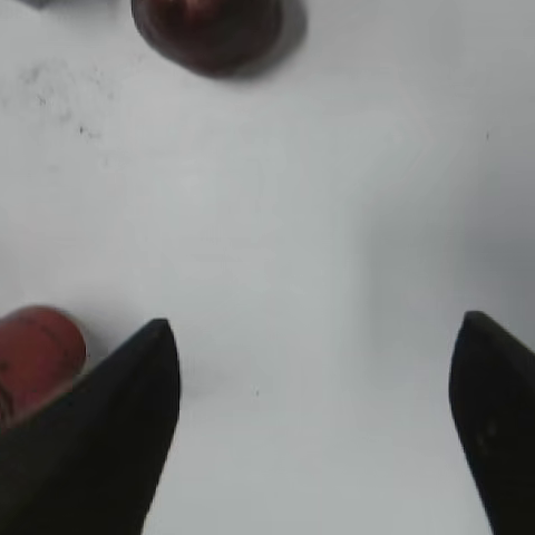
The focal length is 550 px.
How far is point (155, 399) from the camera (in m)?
0.105
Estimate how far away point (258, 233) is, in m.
0.322
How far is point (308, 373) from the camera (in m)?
0.338
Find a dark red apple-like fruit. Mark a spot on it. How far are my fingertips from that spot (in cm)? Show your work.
Where the fingertips would meet: pixel (319, 361), depth ≈ 12.1 cm
Dark red apple-like fruit: pixel (208, 36), depth ≈ 23.9 cm
Forward = object depth − fingertip depth = 23.9 − 12.1 = 11.8 cm
Right of the fingertips ≈ -4.9 cm
Down from the fingertips ≈ -11.7 cm
Straight-line distance = √(forward² + right² + down²) = √(11.8² + (-4.9)² + (-11.7)²) = 17.3 cm
